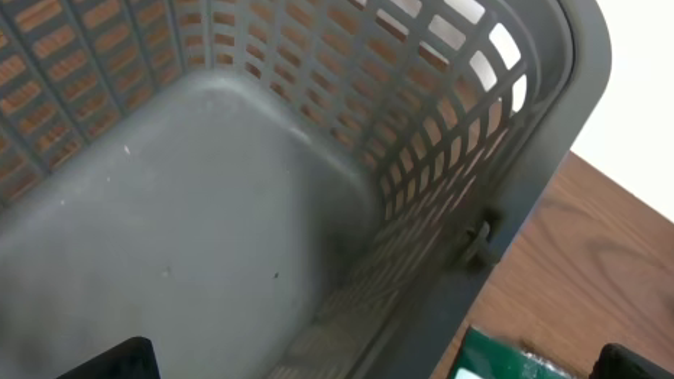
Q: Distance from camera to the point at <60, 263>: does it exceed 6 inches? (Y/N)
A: Y.
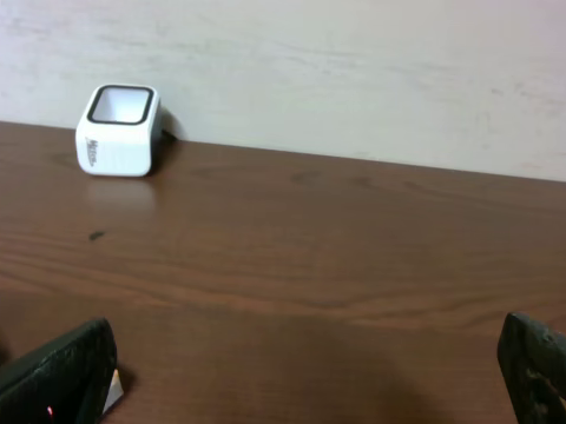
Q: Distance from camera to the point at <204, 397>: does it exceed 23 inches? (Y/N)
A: N.
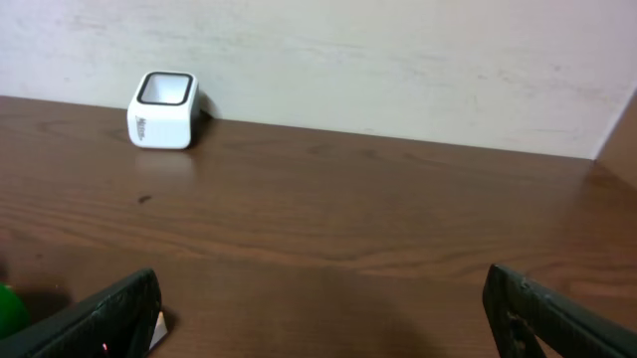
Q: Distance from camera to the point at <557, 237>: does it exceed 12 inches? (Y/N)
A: Y.
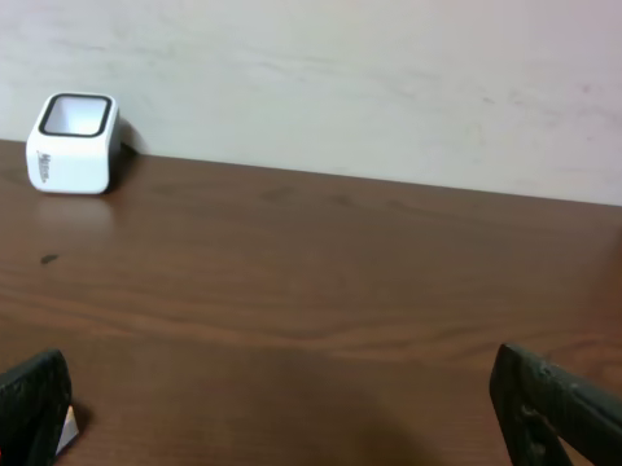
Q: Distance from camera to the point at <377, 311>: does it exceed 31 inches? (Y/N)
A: N.
